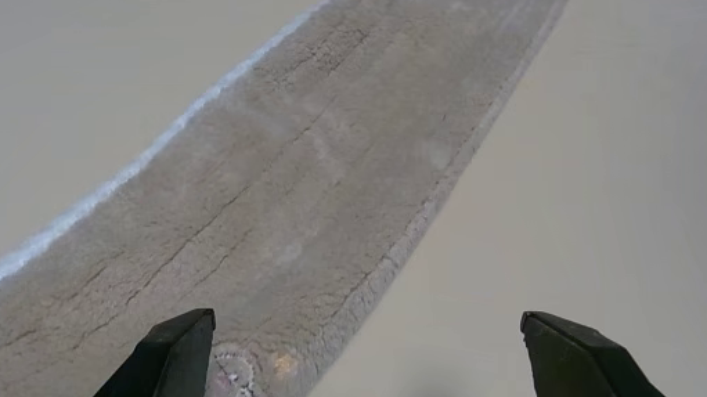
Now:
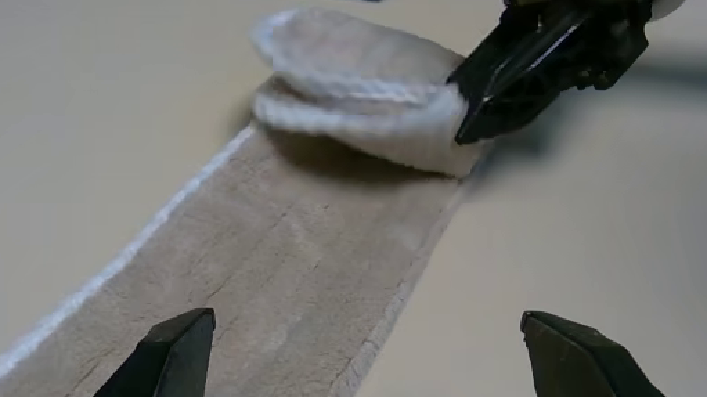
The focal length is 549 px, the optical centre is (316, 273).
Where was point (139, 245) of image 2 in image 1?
[154, 152]
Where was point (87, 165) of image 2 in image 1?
[107, 72]
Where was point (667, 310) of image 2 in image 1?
out of view
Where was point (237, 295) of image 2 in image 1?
[252, 204]
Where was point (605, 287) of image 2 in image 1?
[647, 219]
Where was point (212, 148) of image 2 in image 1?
[236, 60]
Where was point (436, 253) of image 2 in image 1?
[466, 176]
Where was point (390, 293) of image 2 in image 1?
[414, 213]
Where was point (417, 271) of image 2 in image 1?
[444, 192]
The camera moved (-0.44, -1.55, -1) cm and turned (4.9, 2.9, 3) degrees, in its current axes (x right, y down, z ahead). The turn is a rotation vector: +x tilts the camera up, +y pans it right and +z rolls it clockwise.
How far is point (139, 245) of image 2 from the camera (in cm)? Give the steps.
Match in image 1: (154, 152)
Lens distortion: small
Without the rotation = (154, 152) rotated by (-4.9, -2.9, -3) degrees = (121, 208)
Shift in y = 208 - 245 = -37 px
Pixels from centre = 208 - 273 = -65 px
Depth = (focal length * move down - pixels from centre * move ahead) / shift = (549 * (-1.55) - (-65) * (-1)) / (-37) = (-850.95 - 65) / (-37) = -915.95 / (-37) = 24.8 cm
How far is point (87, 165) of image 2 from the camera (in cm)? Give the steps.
Match in image 1: (107, 72)
Lens distortion: small
Without the rotation = (107, 72) rotated by (-4.9, -2.9, -3) degrees = (72, 132)
Shift in y = 132 - 165 = -33 px
Pixels from centre = 132 - 273 = -141 px
Depth = (focal length * move down - pixels from centre * move ahead) / shift = (549 * (-1.55) - (-141) * (-1)) / (-33) = (-850.95 - 141) / (-33) = -991.95 / (-33) = 30.1 cm
